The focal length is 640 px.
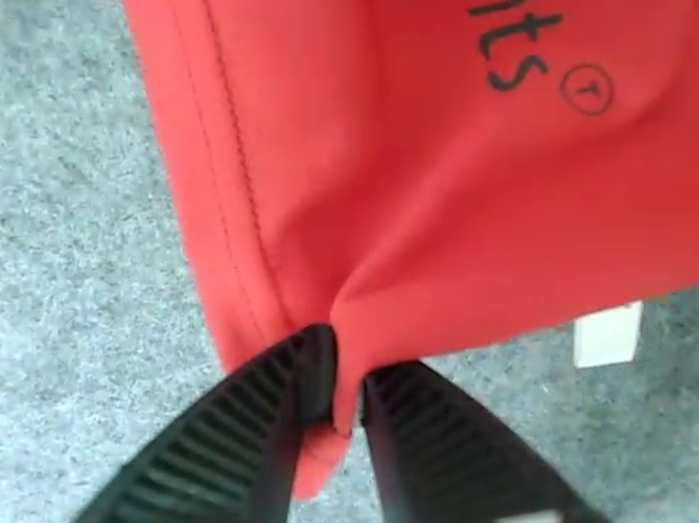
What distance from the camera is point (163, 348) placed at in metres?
0.204

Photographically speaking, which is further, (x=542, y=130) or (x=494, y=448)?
(x=542, y=130)

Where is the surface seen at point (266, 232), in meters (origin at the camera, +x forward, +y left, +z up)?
(0.152, 0.020, 0.007)

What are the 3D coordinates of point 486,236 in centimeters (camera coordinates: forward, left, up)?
(14.5, -3.1, 0.6)

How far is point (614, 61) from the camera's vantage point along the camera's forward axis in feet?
0.460

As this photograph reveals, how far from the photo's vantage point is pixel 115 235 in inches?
7.26

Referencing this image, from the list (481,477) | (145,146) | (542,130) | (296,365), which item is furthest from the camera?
(145,146)

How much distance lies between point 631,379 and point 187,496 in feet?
0.568

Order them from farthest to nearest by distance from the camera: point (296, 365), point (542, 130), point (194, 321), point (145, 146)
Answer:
point (194, 321) → point (145, 146) → point (542, 130) → point (296, 365)

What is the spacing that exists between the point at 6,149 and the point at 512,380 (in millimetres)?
166

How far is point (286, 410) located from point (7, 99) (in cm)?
11.6

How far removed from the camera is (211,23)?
136 millimetres

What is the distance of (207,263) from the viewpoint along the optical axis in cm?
15.9

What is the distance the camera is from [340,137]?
14.3cm

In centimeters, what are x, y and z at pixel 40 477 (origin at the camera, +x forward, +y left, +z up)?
(22.9, 10.7, -7.5)

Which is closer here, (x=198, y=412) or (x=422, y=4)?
(x=198, y=412)

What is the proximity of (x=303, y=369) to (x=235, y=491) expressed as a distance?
3.3 centimetres

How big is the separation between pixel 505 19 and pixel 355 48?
0.034 meters

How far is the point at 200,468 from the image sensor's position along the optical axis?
3.62 inches

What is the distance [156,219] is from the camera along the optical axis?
0.182 metres

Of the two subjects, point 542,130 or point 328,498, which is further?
point 328,498

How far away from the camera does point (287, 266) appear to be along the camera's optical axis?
0.503 ft
